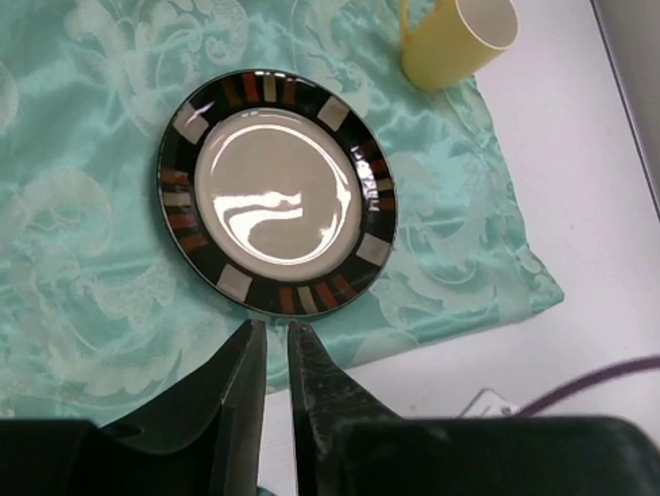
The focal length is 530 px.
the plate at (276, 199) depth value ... 47.0 cm
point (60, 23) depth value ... 41.5 cm
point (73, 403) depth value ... 35.6 cm
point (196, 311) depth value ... 41.6 cm
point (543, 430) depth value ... 3.4 cm
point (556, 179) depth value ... 67.0 cm
